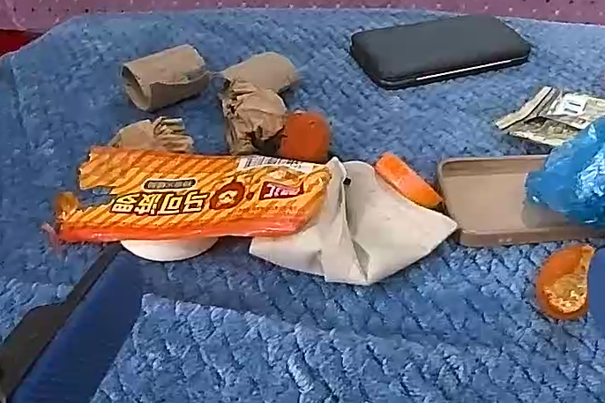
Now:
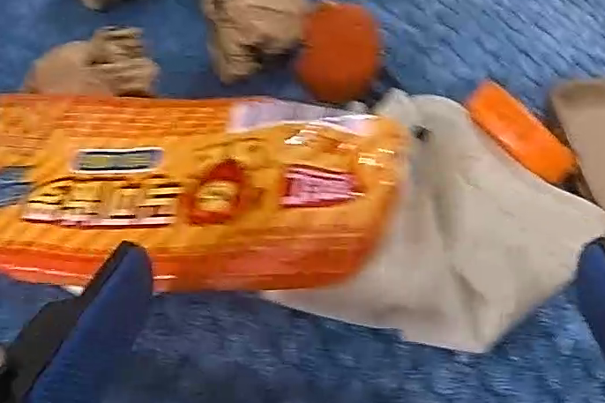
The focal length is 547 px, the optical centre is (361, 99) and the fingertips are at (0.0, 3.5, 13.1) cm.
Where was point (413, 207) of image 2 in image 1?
[333, 210]
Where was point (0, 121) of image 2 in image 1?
[94, 161]
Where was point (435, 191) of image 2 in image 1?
[349, 209]
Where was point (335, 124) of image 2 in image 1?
[294, 167]
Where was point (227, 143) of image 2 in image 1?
[234, 175]
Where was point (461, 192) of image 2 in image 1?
[364, 209]
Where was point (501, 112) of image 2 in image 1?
[393, 168]
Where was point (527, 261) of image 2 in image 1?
[398, 242]
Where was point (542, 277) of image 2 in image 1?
[407, 250]
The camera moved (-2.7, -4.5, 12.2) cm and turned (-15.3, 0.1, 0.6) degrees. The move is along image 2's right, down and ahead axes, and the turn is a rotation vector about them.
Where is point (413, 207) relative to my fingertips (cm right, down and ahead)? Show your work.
Match in image 1: (333, 210)
Lens distortion: small
Corrected for the turn = (333, 210) rotated by (15.3, -0.1, -0.6) degrees = (333, 63)
Parallax in y = 63 - 207 = -144 px
Pixels from centre = 63 - 99 = -36 px
Depth = (focal length * move down - pixels from centre * move ahead) / parallax = (547 * (-4.5) - (-36) * 12.2) / (-144) = (-2461.5 - (-439.2)) / (-144) = -2022.3 / (-144) = 14.0 cm
Right of the camera = (x - centre x) * depth / focal length = (413 - 361) * 14.0 / 547 = 1.3 cm
Down from the camera = (y - centre y) * depth / focal length = (207 - 99) * 14.0 / 547 = 2.8 cm
Offset = (right, down, depth) - fingertips = (1.3, 2.8, 14.0) - (0.0, 3.5, 13.1) = (1.3, -0.7, 0.9) cm
Between the fingers? maybe
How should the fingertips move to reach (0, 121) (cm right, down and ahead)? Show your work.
Match in image 1: (94, 161)
Lens distortion: too large to triangulate
Depth by eye ≈ 15.4 cm
Right of the camera ≈ -12.1 cm
Down from the camera ≈ 0.7 cm
Offset = (right, down, depth) - fingertips = (-12.1, 0.7, 15.4) - (0.0, 3.5, 13.1) = (-12.1, -2.8, 2.3) cm
Between the fingers? no
